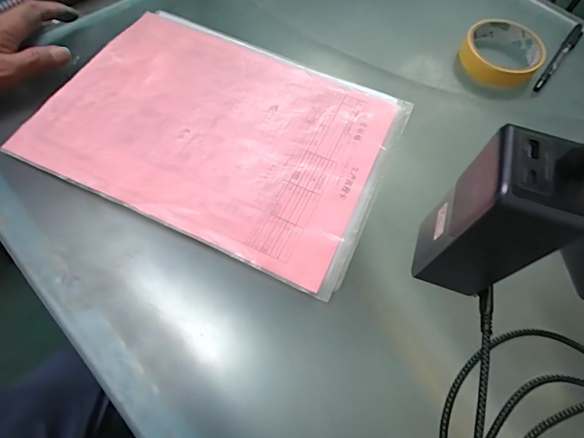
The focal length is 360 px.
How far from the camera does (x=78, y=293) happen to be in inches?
10.66

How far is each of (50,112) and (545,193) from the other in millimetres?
397

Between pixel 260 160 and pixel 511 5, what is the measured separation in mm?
417

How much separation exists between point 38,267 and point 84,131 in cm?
12.9

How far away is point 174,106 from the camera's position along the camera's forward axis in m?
0.353

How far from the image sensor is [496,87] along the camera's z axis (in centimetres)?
39.2

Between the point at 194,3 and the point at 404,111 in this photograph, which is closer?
the point at 404,111

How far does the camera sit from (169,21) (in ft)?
1.333

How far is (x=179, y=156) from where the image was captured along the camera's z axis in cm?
32.0

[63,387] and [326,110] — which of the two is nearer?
[326,110]

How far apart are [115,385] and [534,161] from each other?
28.8cm

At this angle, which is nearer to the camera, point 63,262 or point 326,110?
point 63,262

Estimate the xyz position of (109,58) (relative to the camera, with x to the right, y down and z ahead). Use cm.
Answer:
(-18.9, -16.6, 37.4)

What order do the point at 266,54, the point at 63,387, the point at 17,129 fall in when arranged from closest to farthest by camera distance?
the point at 17,129 → the point at 266,54 → the point at 63,387

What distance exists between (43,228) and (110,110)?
127 millimetres

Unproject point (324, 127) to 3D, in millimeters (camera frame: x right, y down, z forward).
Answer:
(31, -89, 346)

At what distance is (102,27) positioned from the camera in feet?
1.341

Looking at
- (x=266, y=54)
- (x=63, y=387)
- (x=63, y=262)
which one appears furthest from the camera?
(x=63, y=387)

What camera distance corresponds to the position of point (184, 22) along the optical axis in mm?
412

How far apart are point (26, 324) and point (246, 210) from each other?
3.313 feet

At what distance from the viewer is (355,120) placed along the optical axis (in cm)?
35.3

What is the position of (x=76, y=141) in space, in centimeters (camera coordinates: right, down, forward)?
(-19.3, -7.0, 32.4)

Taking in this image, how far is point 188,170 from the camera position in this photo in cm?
31.5
